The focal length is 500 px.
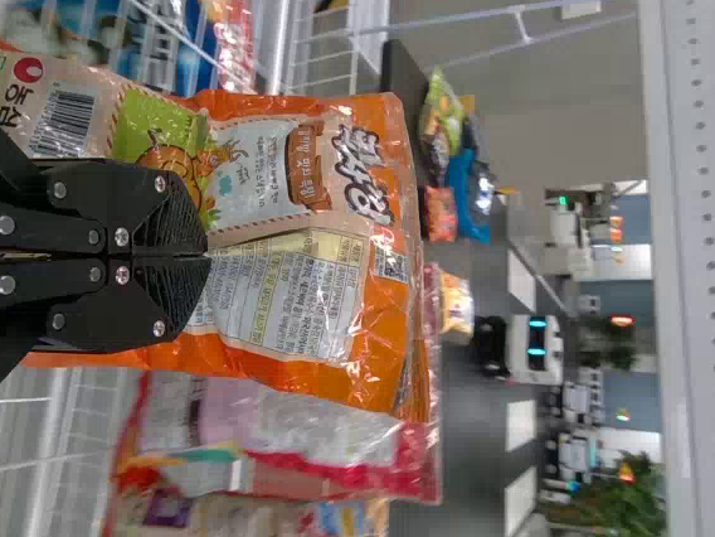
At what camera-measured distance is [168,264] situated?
0.523 feet

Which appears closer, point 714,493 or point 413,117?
point 714,493

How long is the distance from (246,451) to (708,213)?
335mm

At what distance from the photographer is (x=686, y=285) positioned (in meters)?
0.308

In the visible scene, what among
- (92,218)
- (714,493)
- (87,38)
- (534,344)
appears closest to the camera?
(92,218)

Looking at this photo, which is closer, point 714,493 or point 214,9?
point 714,493

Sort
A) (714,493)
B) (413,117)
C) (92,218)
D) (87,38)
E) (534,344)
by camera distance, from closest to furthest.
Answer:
(92,218) < (714,493) < (87,38) < (413,117) < (534,344)

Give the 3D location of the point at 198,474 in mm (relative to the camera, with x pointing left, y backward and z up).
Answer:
(107, -342, -139)

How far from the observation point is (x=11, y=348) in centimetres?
11.0

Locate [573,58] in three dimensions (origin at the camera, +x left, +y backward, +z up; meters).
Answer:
(-0.705, -1.568, 0.687)

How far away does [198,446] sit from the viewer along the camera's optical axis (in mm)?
322

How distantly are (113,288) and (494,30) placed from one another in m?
1.854

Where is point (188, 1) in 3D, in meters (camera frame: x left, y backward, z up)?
(0.157, -0.455, 0.248)

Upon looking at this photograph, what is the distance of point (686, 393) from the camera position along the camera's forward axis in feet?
0.978

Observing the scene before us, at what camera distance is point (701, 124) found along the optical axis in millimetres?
319

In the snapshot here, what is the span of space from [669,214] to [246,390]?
0.302m

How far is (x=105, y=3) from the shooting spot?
0.454 metres

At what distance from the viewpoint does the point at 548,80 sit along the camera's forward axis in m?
1.615

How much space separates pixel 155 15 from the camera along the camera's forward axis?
442 mm

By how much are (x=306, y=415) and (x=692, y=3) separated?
15.38 inches

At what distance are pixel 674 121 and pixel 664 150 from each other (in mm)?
22

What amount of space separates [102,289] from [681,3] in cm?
41.1

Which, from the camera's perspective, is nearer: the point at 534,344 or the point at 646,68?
the point at 646,68
